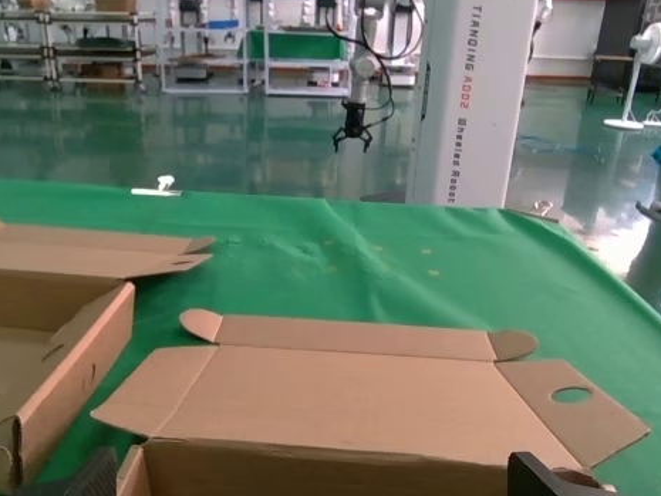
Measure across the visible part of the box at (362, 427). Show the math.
Actual size ≈ 35.0 cm
Endpoints: (98, 419), (638, 437)
Size in the image = √((638 − 98)² + (437 − 419)²) = 540 px
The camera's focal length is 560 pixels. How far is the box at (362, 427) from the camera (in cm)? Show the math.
Distance = focal length × actual size / size in the image = 560 × 35.0 / 540 = 36.3 cm
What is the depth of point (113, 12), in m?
4.698
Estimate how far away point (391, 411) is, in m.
0.386
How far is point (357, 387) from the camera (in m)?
0.427
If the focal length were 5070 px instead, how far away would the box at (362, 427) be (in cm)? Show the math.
Distance = focal length × actual size / size in the image = 5070 × 35.0 / 540 = 328.6 cm
